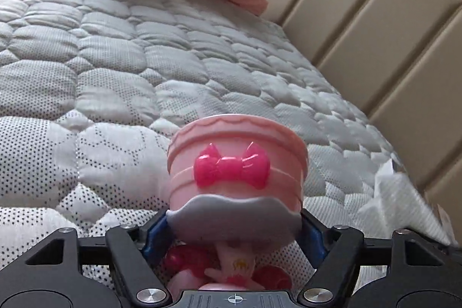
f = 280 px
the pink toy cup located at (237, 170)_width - 5.9 cm
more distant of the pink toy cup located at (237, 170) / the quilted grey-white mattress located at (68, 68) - the quilted grey-white mattress
